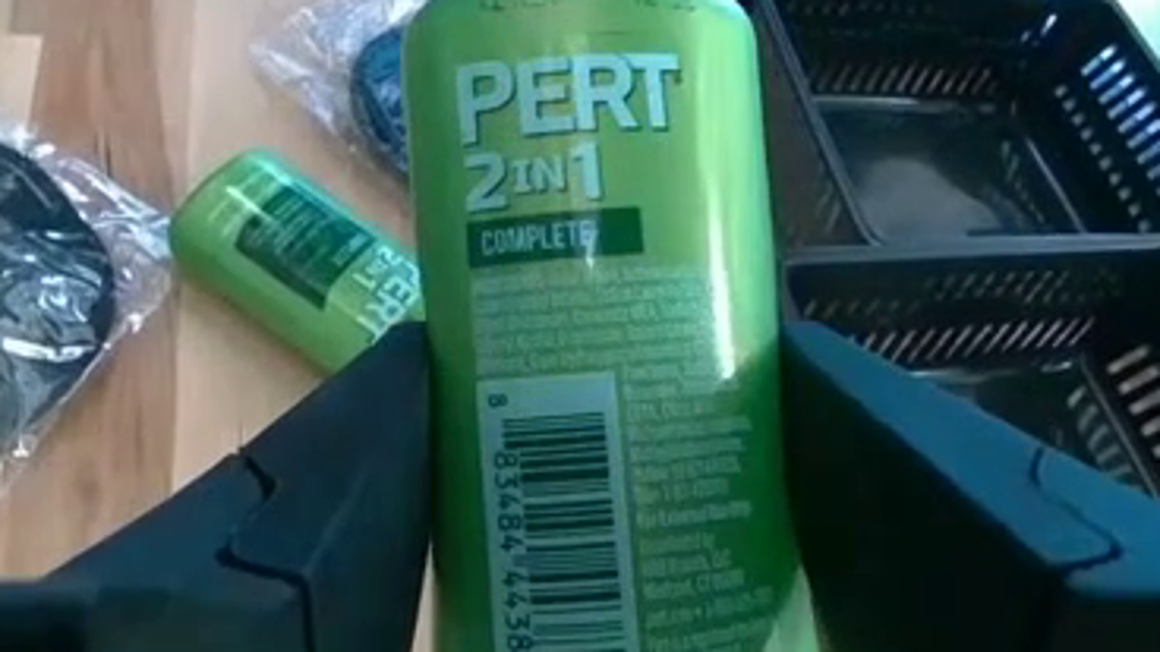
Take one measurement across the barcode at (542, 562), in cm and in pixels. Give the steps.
Real span ≈ 1.2 cm
Edge pixels: (489, 566), (627, 556)
Apparent span = √((627 − 489)² + (566 − 556)²) = 138 px
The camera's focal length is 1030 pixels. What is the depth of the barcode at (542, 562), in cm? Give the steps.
Depth = focal length × real span / apparent span = 1030 × 1.2 / 138 = 9.0 cm
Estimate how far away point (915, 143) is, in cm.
38.6
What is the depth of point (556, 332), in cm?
9.2
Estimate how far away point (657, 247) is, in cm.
9.3
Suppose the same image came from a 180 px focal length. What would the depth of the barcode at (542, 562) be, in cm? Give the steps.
Depth = focal length × real span / apparent span = 180 × 1.2 / 138 = 1.6 cm
